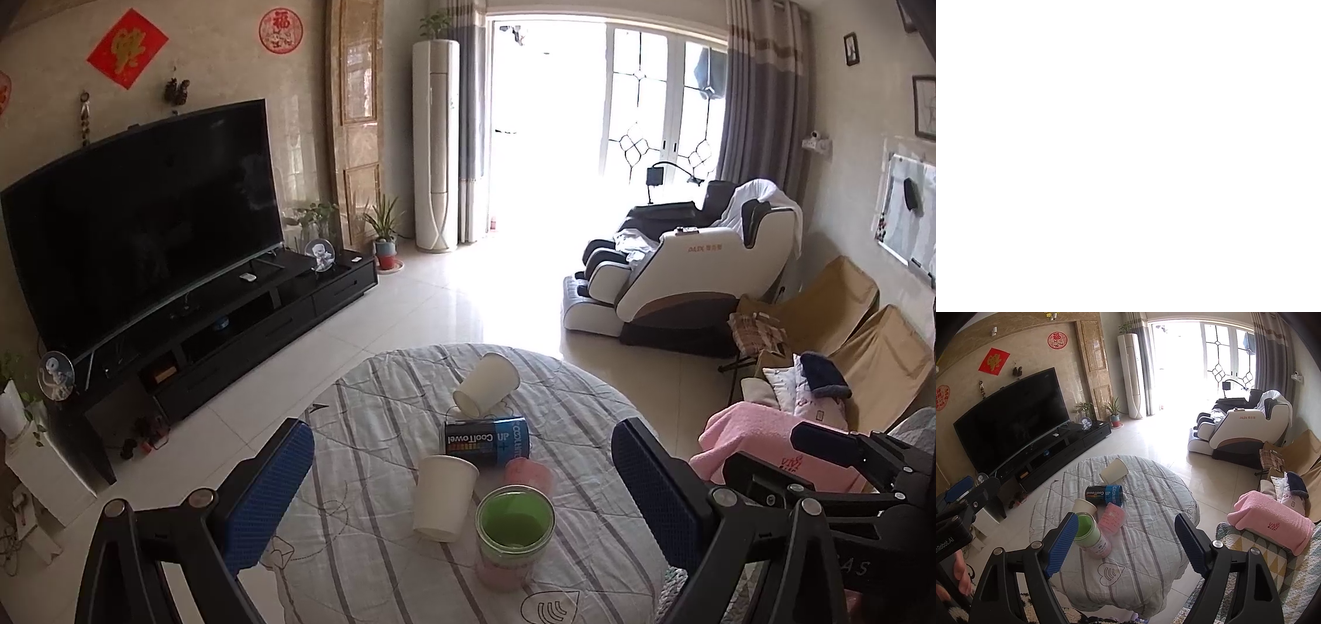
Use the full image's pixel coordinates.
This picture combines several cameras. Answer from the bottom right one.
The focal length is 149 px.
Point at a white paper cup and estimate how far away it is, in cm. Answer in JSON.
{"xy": [1114, 470], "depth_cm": 51.2}
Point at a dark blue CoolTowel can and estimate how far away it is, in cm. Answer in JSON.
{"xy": [1104, 494], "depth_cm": 43.2}
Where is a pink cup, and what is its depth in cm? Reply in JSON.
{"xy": [1112, 519], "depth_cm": 37.0}
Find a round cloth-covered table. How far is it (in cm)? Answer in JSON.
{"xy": [1152, 554], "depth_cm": 33.3}
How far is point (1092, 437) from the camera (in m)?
2.068
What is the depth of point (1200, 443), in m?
1.613
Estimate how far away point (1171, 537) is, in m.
0.360
